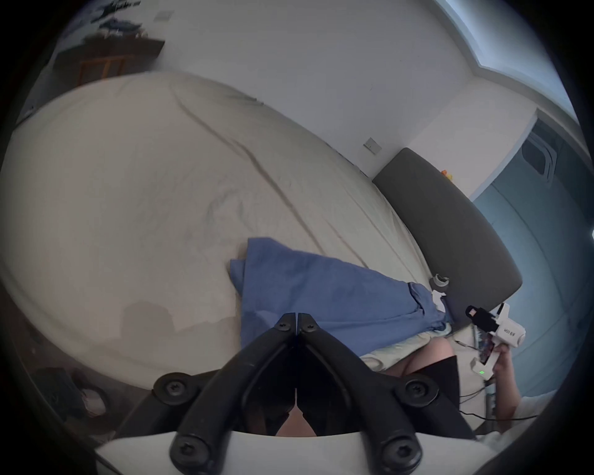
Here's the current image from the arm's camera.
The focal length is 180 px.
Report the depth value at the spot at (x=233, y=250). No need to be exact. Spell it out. Twenty-one centimetres.
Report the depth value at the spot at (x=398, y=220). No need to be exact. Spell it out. One hundred ten centimetres.
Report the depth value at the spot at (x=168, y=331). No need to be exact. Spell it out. Eleven centimetres.
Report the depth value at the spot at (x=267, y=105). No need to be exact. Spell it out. One hundred five centimetres.
